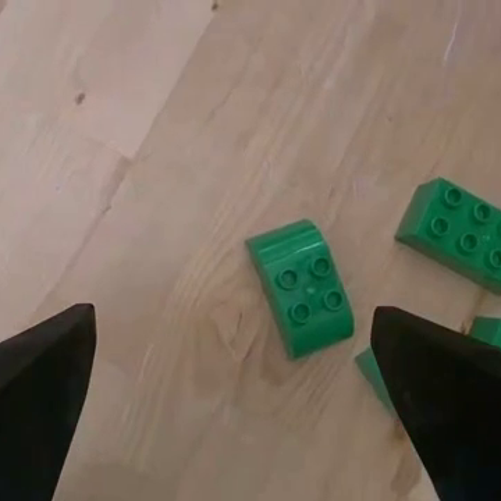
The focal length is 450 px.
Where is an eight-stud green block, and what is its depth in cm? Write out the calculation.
Pixel: (473, 238)
Edges: (456, 271), (492, 204)
Apparent size = √((492 - 456)² + (271 - 204)²) = 76 px
Physical size ≈ 3.5 cm
Depth = focal length · physical size / apparent size = 450 · 3.5 / 76 = 20.7 cm
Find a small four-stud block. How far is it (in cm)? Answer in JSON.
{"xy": [301, 287], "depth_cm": 20.7}
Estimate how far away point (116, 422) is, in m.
0.213
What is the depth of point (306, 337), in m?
0.207
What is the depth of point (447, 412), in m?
0.079
